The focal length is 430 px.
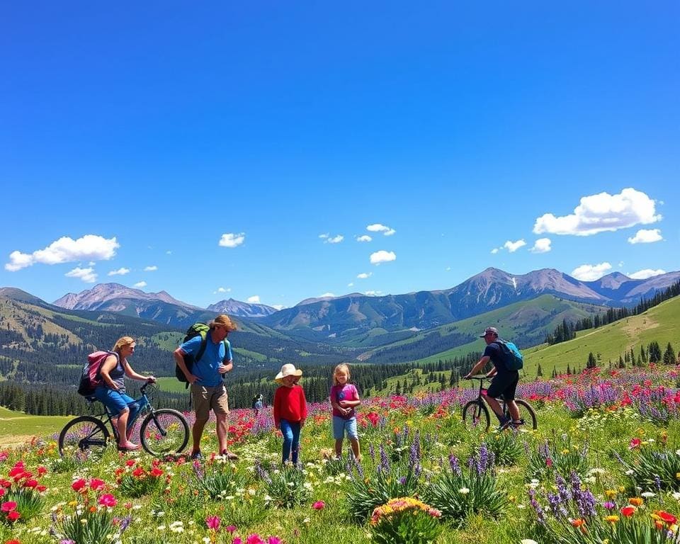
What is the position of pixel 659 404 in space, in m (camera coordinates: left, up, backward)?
(-7.61, -3.15, -10.34)

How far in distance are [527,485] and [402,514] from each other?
8.33 feet

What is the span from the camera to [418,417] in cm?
1468

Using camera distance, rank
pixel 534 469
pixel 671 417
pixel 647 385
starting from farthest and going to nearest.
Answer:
pixel 647 385 > pixel 671 417 > pixel 534 469

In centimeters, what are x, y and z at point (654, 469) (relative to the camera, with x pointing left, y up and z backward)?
(-414, -261, -571)

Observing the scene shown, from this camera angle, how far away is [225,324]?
9.89 meters

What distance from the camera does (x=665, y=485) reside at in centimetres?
567

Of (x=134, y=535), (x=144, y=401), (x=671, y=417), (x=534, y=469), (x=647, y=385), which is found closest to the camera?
(x=134, y=535)

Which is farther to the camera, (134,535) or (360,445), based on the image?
(360,445)

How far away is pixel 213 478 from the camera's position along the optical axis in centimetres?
693

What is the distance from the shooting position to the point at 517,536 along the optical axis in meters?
4.56

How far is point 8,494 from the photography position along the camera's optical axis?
6254 mm

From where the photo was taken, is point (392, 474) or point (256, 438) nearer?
point (392, 474)

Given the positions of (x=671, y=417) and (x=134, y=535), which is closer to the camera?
(x=134, y=535)

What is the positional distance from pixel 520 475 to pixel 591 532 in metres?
3.64

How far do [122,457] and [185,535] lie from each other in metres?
5.77

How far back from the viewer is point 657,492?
5.33 m

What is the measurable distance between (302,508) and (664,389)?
34.6ft

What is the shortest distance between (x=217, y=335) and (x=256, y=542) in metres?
7.05

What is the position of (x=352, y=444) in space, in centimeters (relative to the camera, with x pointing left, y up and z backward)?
(-27, -380, -956)

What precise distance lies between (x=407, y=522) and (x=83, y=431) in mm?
10521

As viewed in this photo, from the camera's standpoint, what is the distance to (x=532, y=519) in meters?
4.76

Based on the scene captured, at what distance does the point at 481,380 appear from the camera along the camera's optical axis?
12094 millimetres
